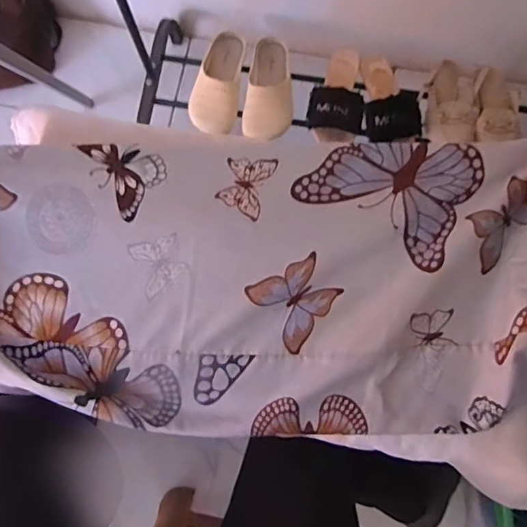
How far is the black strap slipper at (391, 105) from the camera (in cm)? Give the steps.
Edge pixels: (381, 58), (382, 142)
Actual size across the line of sight ≈ 17.3 cm
Apparent size = sqrt((382 - 381)^2 + (142 - 58)^2) = 84 px
Focal length ≈ 530 px
Distance from the camera = focal length * actual size / apparent size = 530 * 17.3 / 84 = 109.2 cm
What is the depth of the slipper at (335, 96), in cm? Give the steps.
Edge pixels: (340, 50), (339, 143)
Actual size across the line of sight ≈ 19.2 cm
Apparent size = sqrt((340 - 339)^2 + (143 - 50)^2) = 93 px
Distance from the camera = focal length * actual size / apparent size = 530 * 19.2 / 93 = 109.4 cm
